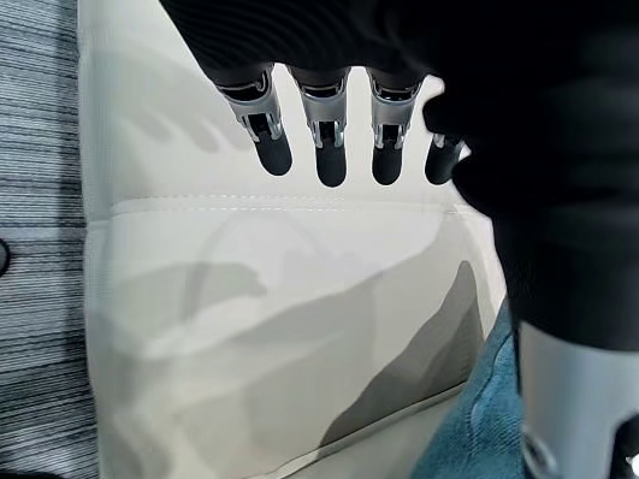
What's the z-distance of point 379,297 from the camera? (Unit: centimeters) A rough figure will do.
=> 34
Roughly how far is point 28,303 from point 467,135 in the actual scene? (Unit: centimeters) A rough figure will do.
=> 70
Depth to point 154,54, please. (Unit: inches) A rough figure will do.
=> 12
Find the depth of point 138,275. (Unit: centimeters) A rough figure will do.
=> 26
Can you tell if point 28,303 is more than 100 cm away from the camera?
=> Nope.
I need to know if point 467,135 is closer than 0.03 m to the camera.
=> Nope.
